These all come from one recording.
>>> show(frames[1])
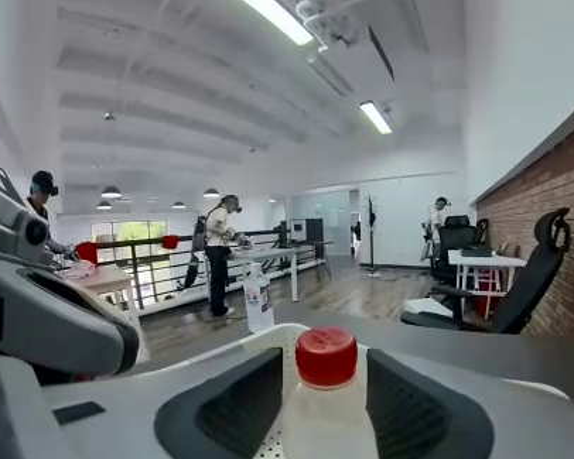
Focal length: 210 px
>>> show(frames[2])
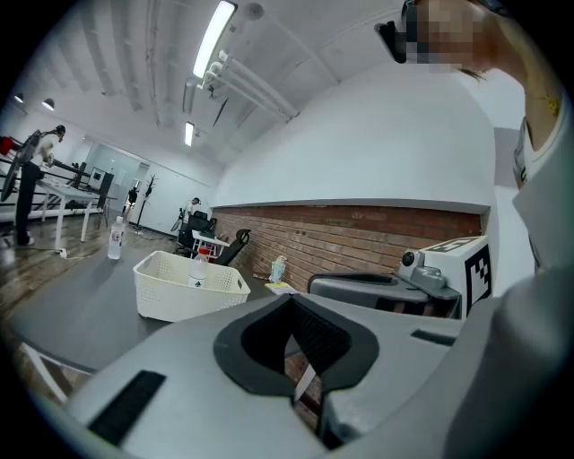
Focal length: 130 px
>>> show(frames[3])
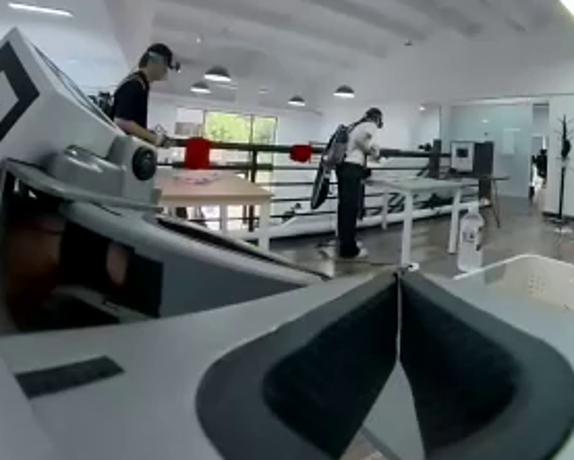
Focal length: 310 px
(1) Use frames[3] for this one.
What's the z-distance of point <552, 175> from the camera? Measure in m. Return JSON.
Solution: {"answer_m": 3.79}
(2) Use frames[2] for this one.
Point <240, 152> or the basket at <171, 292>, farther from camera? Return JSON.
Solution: {"answer": "point <240, 152>"}
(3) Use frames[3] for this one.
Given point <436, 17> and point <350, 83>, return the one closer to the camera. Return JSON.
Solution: {"answer": "point <436, 17>"}
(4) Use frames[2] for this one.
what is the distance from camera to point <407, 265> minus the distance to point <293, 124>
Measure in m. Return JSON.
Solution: {"answer_m": -1.44}
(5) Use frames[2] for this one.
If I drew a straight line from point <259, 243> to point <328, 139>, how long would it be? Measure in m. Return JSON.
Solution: {"answer_m": 1.25}
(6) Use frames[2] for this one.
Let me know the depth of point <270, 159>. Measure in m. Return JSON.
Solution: {"answer_m": 1.71}
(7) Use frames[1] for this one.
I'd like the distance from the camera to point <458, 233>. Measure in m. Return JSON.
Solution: {"answer_m": 2.35}
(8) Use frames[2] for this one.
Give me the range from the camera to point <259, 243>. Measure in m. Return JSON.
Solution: {"answer_m": 1.53}
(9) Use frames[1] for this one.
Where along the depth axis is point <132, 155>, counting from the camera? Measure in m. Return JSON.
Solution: {"answer_m": 4.90}
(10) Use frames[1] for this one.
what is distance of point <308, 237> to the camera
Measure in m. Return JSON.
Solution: {"answer_m": 4.27}
